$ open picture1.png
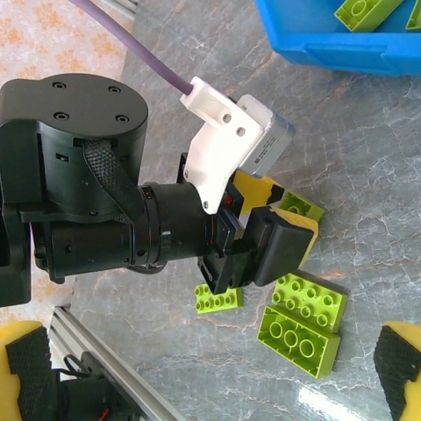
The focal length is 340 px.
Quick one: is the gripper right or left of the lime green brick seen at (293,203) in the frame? left
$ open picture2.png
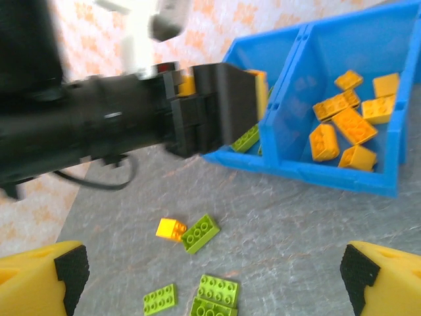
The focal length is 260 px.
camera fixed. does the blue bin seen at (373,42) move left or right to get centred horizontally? left
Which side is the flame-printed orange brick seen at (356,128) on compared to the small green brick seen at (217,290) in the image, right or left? right
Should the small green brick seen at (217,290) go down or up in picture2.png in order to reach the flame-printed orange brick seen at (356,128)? up
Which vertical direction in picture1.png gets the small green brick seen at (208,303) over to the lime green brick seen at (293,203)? up
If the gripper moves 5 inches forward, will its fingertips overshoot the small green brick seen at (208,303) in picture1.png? nope
